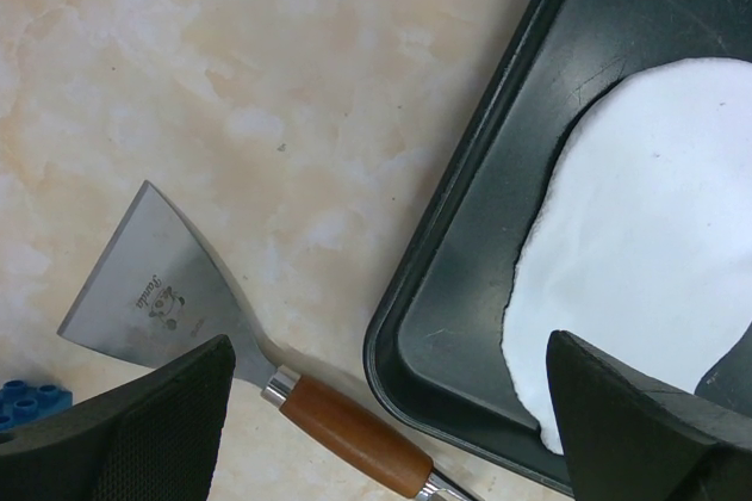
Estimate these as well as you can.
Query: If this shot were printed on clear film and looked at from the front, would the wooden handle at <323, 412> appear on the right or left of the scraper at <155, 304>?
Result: right
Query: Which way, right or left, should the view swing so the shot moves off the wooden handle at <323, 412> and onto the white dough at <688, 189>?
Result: right
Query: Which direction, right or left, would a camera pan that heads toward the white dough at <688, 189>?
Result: right
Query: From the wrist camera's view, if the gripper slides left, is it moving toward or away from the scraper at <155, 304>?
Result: toward
